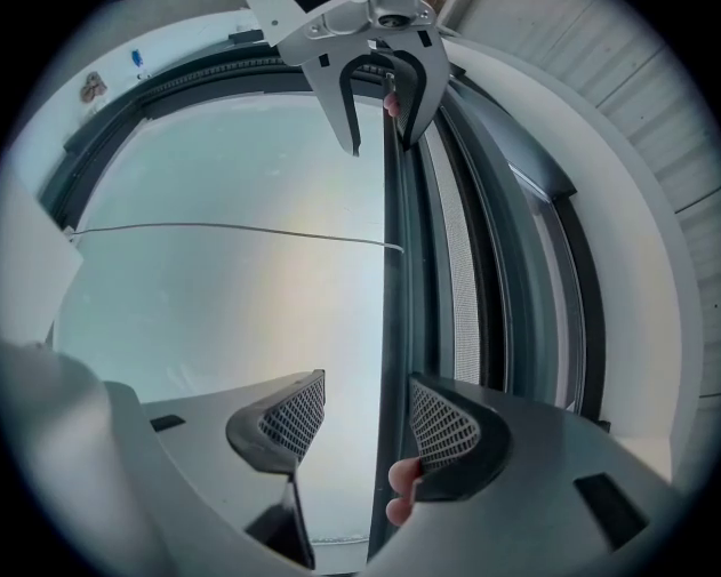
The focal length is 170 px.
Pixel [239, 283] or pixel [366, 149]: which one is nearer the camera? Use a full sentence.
Comparing pixel [239, 283] with pixel [366, 149], the nearer to the camera is pixel [239, 283].
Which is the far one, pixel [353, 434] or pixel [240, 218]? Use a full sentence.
Between pixel [353, 434] and pixel [240, 218], the greater distance from the camera belongs to pixel [240, 218].
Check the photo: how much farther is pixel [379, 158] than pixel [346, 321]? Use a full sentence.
In this image, pixel [379, 158] is behind pixel [346, 321] by roughly 5.9 centimeters.
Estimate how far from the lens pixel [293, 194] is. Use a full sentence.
The distance between the camera and pixel [293, 194] comes out to 18.7 centimeters.
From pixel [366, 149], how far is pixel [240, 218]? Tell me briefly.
The Euclidean distance from pixel [366, 149] to pixel [240, 218] measures 21.0 centimeters.
